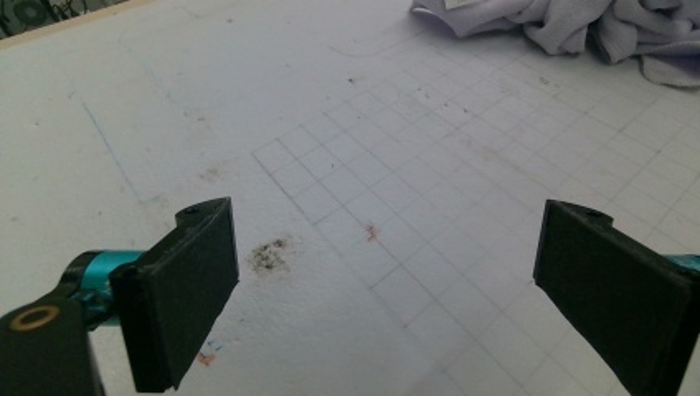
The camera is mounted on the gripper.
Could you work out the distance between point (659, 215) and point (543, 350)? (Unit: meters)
Roughly 0.112 m.
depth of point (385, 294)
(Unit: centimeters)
Close to 17.3 cm.
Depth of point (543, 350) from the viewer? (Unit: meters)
The camera is 0.156 m from point (543, 350).
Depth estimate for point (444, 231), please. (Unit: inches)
It's about 7.6 in away.
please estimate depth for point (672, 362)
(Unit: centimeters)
I'd say 6.1 cm.
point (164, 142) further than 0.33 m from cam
no
